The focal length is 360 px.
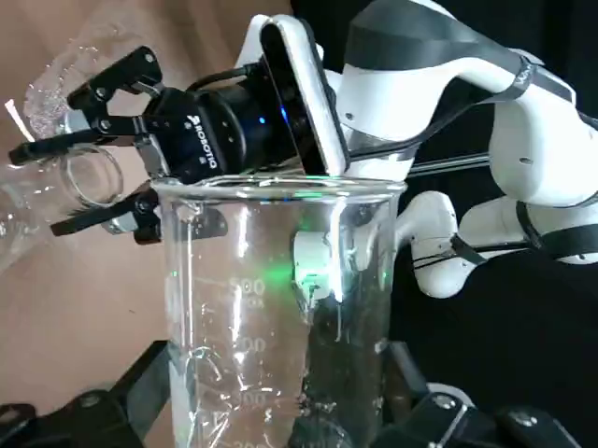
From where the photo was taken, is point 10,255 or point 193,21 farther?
point 193,21

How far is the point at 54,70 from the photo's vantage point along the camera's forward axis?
0.358 meters

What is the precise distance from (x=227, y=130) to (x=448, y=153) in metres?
1.327

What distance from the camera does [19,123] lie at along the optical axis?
0.319 meters

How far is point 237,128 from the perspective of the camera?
10.83 inches

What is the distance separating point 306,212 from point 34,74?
36.4cm

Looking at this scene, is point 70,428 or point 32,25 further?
point 32,25

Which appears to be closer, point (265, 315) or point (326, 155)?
point (265, 315)

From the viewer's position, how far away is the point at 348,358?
0.130m

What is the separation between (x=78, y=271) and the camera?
0.356 metres

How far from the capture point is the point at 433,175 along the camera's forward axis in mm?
1454

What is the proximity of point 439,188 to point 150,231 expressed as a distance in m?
1.380

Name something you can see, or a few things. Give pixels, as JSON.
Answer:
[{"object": "beaker", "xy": [280, 279]}]

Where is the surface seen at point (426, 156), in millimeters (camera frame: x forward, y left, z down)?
(1442, -502, -291)

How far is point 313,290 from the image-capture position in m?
0.123

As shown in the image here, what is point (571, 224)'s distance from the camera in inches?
19.69

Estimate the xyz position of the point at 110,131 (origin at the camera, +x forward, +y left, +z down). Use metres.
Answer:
(0.216, 0.114, -0.059)

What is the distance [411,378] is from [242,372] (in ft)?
0.187
